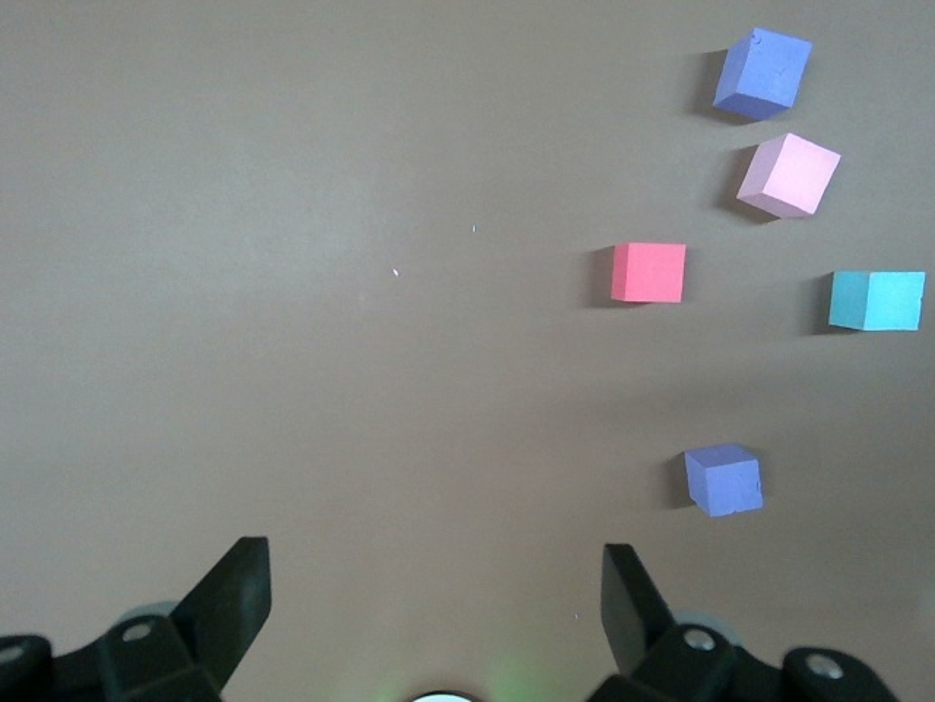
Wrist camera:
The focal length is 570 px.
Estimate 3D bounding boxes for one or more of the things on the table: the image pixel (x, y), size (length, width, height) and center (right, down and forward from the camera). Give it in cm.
blue cube: [763, 72]; [7.2, 7.0, 5.9]; [29.7, -28.1, 58.5] cm
light pink cube: [788, 176]; [7.3, 6.9, 6.1]; [33.2, -18.2, 59.8] cm
light pink cube: [643, 272]; [6.9, 6.1, 6.0]; [18.9, -8.5, 61.3] cm
blue cube: [723, 480]; [6.9, 6.5, 5.8]; [29.0, 14.5, 64.9] cm

